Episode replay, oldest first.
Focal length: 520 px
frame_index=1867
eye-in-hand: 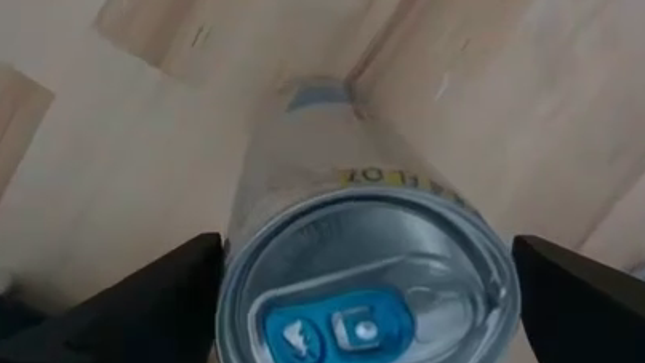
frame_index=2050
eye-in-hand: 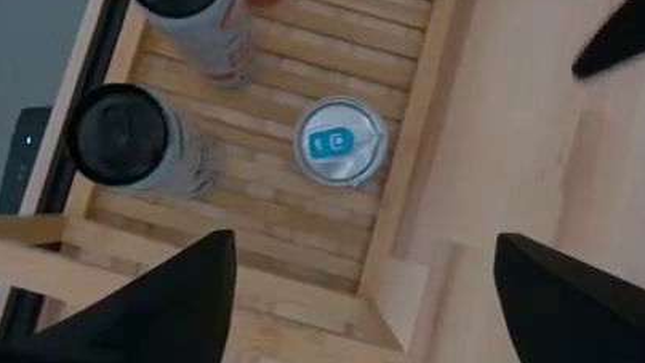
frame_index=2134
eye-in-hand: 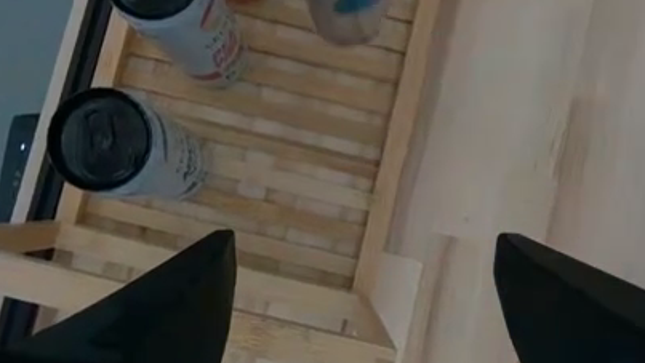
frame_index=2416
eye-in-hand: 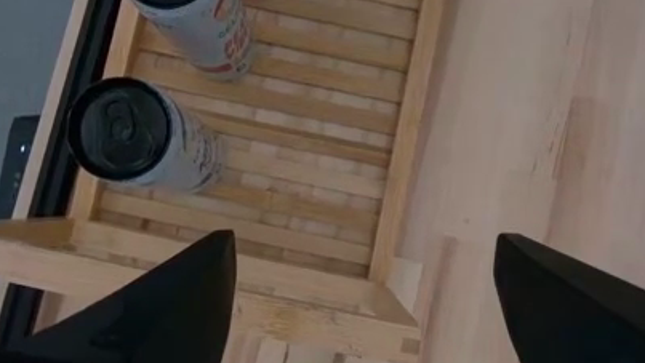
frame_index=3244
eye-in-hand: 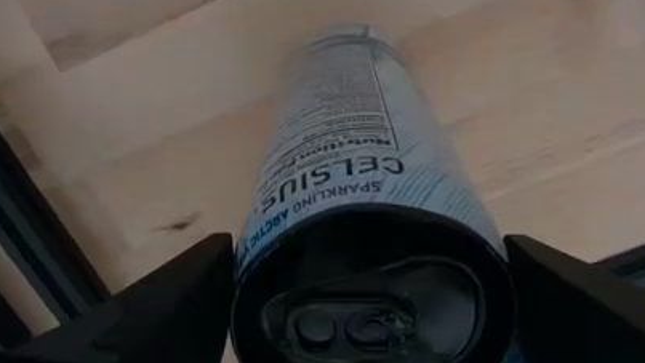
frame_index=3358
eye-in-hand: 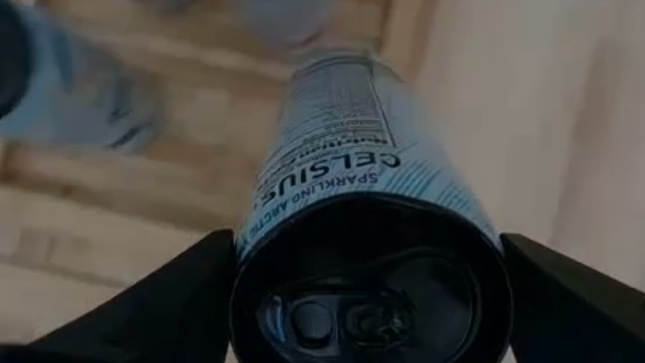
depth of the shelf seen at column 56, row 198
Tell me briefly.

It's 32.7cm away.

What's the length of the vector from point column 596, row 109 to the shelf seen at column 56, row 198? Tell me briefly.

Around 35.6cm.

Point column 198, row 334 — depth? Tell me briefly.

About 7.7cm.

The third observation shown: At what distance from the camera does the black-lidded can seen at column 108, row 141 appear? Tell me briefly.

Close to 26.6cm.

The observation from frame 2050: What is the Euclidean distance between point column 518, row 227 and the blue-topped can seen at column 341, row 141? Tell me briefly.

I get 21.1cm.

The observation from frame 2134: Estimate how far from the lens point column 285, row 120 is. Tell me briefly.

About 42.4cm.

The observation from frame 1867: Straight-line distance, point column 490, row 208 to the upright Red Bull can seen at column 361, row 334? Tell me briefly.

16.6cm or so.

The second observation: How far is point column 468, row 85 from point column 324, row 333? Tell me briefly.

Looks like 26.5cm.

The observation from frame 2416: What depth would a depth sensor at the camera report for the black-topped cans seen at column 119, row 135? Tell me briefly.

The black-topped cans seen at column 119, row 135 sits about 26.9cm away.

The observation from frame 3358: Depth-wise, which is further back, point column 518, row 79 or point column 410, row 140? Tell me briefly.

Point column 518, row 79 sits farther back.

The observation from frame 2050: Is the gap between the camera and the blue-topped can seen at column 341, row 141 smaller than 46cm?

Yes.

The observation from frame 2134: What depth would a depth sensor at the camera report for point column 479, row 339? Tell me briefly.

The camera is 41.6cm from point column 479, row 339.

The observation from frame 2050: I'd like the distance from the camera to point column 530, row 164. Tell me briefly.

About 42.6cm.

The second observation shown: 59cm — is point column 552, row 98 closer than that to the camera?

Yes.

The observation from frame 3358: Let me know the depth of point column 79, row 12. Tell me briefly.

Close to 34.4cm.

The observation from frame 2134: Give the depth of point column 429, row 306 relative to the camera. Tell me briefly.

Estimated at 41.7cm.

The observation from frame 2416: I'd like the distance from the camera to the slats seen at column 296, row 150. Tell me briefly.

Its depth is about 42.6cm.

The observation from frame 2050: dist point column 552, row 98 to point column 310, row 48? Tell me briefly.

Close to 20.7cm.

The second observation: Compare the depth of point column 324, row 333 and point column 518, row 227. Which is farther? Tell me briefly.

Point column 518, row 227 is the more distant one.

